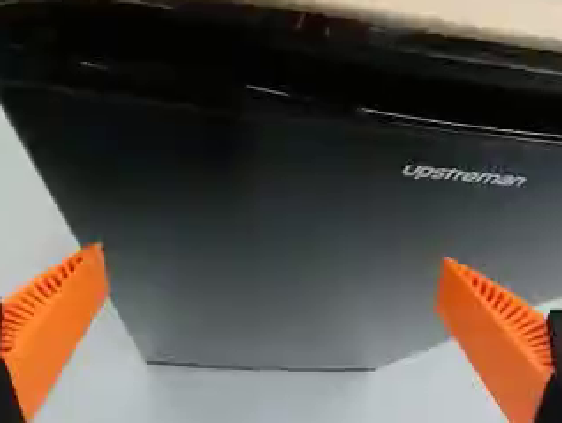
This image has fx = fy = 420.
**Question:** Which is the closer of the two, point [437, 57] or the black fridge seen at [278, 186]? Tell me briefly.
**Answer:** Point [437, 57] is in front.

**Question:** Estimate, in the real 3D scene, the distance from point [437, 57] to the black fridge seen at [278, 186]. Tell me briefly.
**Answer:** About 11.3 cm, straight-line.

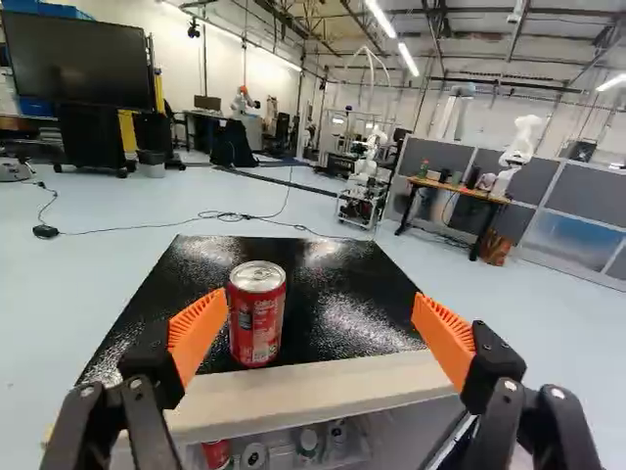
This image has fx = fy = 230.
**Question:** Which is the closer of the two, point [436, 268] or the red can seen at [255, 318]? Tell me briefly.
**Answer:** The red can seen at [255, 318] is in front.

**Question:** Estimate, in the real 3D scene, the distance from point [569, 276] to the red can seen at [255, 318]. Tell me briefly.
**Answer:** About 390.1 cm, straight-line.

